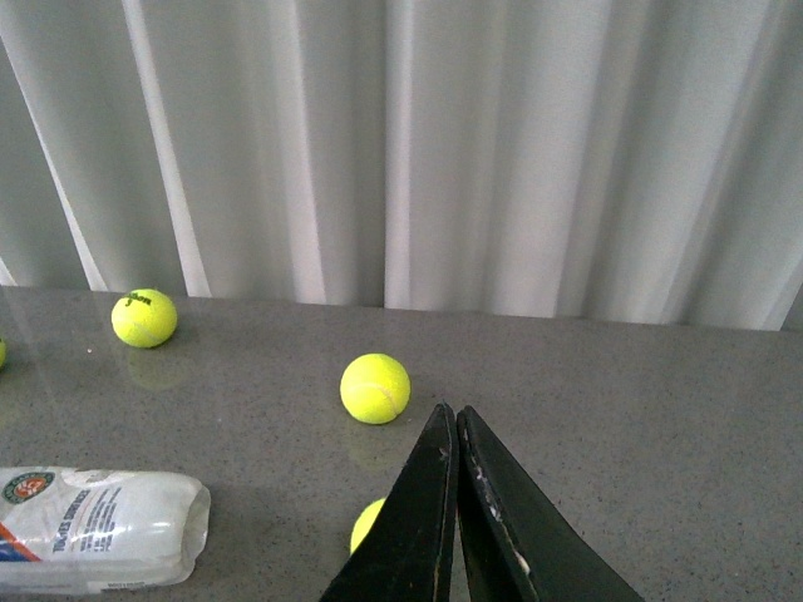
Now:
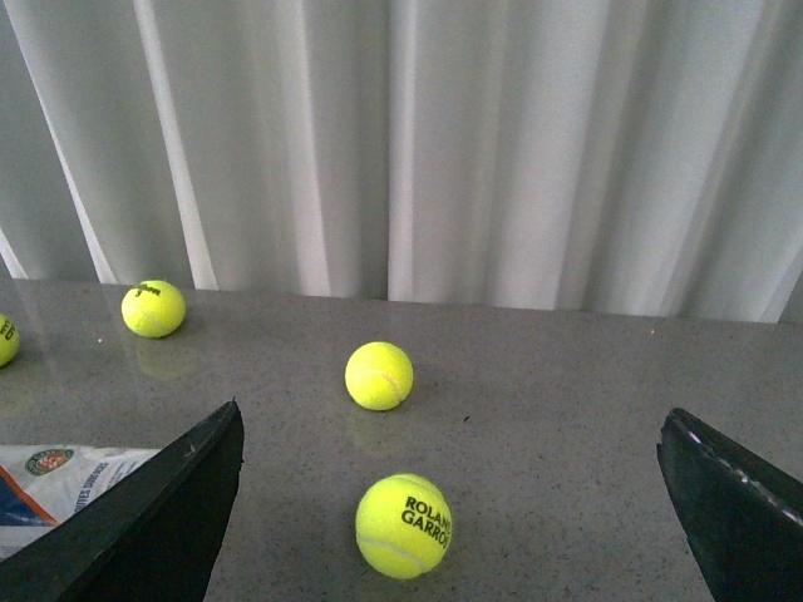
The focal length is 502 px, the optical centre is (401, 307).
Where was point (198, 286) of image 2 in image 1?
[191, 293]
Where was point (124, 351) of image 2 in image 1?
[115, 362]
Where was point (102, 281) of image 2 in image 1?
[92, 288]
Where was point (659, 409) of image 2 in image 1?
[661, 421]
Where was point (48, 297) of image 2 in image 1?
[37, 305]
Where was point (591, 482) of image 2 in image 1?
[593, 498]
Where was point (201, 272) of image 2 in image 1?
[194, 279]
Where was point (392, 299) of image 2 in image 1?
[388, 306]
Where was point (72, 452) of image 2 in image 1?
[52, 475]
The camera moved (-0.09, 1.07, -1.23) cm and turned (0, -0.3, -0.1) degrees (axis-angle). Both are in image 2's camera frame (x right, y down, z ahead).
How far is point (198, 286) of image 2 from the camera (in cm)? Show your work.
Same point in image 1: (191, 293)
Lens distortion: small
Corrected for the turn = (191, 293) rotated by (0, 0.3, 0.1) degrees = (194, 293)
Disparity in y = 293 - 286 = 7 px, too small to triangulate
Depth by eye ~ 72.6 cm
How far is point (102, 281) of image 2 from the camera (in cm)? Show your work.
Same point in image 1: (92, 288)
Lens distortion: small
Corrected for the turn = (92, 288) rotated by (0, 0.3, 0.1) degrees = (96, 288)
Disparity in y = 288 - 281 = 7 px, too small to triangulate
Depth by eye ~ 73.5 cm
